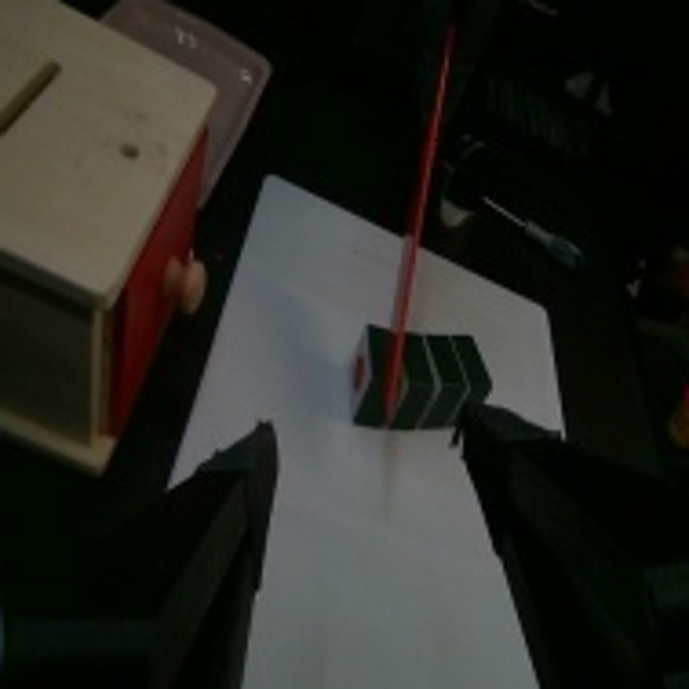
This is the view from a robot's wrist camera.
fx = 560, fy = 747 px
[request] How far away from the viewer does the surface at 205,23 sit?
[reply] The depth is 59.6 cm.
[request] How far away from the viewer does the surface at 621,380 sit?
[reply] The depth is 51.4 cm.
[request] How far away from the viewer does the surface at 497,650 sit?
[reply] The depth is 33.1 cm.
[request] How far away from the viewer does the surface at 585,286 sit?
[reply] The depth is 58.2 cm.
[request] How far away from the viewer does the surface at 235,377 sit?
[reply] The depth is 37.8 cm.
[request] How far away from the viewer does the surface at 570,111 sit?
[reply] The depth is 82.3 cm.
